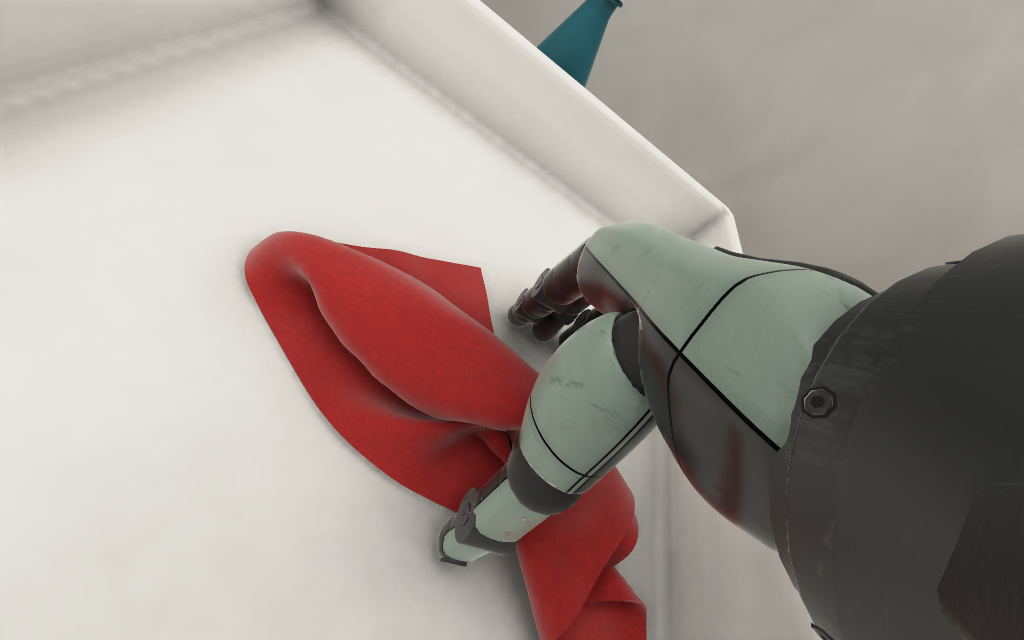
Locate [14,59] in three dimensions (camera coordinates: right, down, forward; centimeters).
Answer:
(-18.2, -9.5, 14.4)

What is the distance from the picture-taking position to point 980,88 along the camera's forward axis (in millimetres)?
1190

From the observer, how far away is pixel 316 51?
258 millimetres

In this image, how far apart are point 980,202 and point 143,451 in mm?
2229

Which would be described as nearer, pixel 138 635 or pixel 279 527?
pixel 138 635

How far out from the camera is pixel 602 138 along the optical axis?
11.84 inches

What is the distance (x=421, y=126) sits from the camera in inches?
10.87

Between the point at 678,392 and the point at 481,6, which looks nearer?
the point at 678,392

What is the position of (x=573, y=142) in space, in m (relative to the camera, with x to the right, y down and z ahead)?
(0.048, -0.139, 0.308)

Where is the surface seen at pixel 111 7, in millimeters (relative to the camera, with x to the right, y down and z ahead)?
(-166, -130, 164)

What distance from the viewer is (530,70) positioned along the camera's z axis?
0.921ft

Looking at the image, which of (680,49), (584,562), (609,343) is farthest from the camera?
(680,49)

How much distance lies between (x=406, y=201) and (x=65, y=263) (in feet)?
0.465

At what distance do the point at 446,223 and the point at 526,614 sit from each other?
0.198 metres

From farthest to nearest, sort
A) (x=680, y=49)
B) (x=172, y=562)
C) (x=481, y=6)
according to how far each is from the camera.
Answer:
(x=680, y=49) → (x=481, y=6) → (x=172, y=562)

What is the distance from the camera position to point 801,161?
1444mm

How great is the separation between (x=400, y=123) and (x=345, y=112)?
3.6cm

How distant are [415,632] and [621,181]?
31.2cm

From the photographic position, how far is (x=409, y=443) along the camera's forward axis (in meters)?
0.152

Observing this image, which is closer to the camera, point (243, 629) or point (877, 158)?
point (243, 629)

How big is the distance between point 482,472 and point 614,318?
0.108m

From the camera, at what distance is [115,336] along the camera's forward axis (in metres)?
0.129

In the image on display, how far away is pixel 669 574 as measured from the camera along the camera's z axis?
190mm
